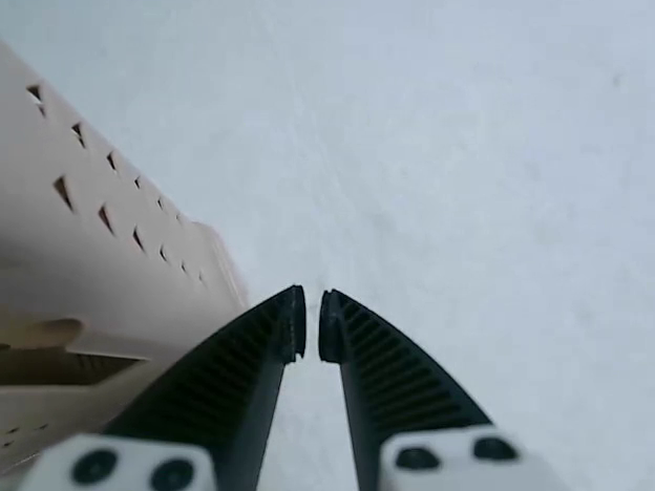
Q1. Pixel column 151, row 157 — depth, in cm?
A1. I'd say 25.3 cm.

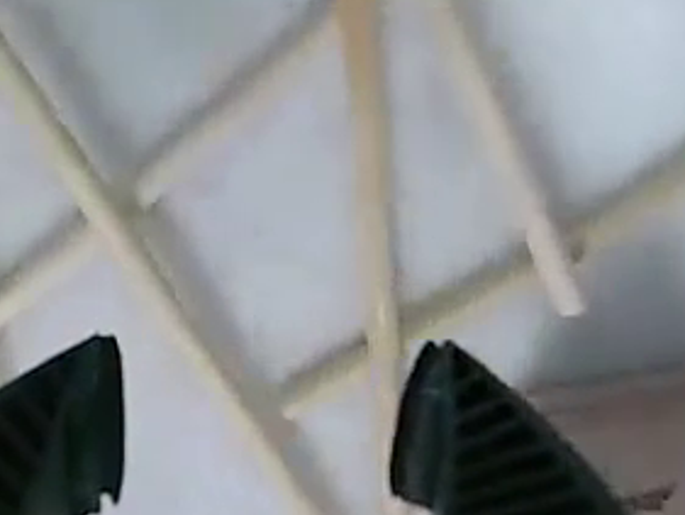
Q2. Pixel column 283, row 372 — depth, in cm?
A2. I'd say 19.9 cm.

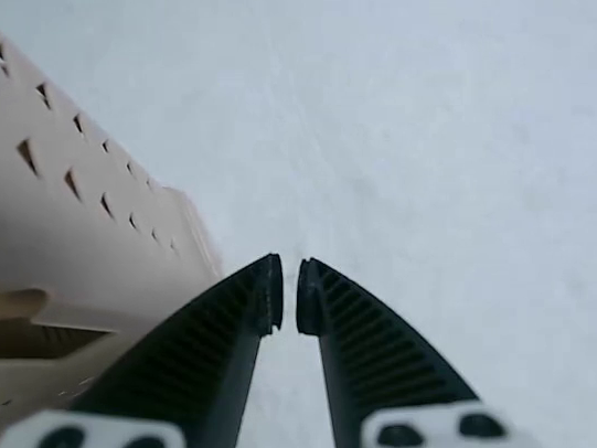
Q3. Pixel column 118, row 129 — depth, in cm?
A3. I'd say 25.2 cm.

